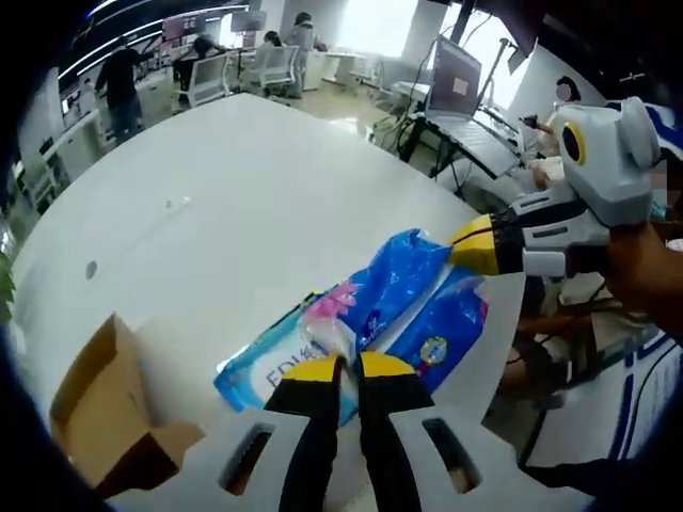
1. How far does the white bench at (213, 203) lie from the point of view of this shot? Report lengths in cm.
About 33.2cm from the camera.
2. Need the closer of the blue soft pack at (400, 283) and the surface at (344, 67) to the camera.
The nearer one is the blue soft pack at (400, 283).
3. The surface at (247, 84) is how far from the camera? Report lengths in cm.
It's 203.7cm away.
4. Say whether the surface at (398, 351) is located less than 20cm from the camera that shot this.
yes
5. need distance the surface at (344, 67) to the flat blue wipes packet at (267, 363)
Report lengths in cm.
About 473.9cm, straight-line.
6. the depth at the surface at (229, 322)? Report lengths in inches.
I'd estimate 9.1in.
